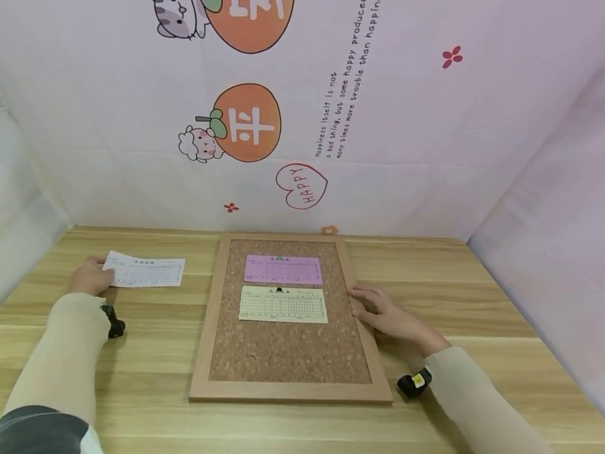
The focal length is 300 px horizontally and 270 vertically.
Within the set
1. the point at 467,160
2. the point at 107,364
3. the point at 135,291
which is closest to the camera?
the point at 107,364

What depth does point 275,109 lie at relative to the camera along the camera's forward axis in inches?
20.42

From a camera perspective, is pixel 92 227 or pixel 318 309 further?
pixel 92 227

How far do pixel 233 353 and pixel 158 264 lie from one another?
0.290m

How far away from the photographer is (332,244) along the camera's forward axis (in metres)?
0.736

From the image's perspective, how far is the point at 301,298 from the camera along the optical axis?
1.939 ft

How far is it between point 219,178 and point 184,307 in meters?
0.301

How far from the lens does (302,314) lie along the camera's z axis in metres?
0.559

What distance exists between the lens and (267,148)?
0.575m

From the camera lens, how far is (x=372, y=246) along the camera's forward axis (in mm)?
754

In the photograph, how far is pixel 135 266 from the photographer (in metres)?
0.609

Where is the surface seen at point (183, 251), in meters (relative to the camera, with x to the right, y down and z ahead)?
(-0.277, 0.064, 0.673)

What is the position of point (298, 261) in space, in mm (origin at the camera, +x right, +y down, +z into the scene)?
(-10, 86, 672)

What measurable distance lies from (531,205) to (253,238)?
0.598 m

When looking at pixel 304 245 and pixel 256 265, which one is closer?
pixel 256 265

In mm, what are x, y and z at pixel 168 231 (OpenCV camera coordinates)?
(-341, 13, 732)

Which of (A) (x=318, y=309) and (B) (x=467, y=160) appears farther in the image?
(B) (x=467, y=160)

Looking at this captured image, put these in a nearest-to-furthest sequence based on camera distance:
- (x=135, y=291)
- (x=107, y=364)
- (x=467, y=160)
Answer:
1. (x=107, y=364)
2. (x=135, y=291)
3. (x=467, y=160)

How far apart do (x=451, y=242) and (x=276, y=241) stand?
45.8 cm

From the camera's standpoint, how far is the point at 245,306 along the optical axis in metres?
0.558

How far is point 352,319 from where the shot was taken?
0.569m

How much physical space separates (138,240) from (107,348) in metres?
0.297

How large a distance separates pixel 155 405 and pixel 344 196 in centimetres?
55.0
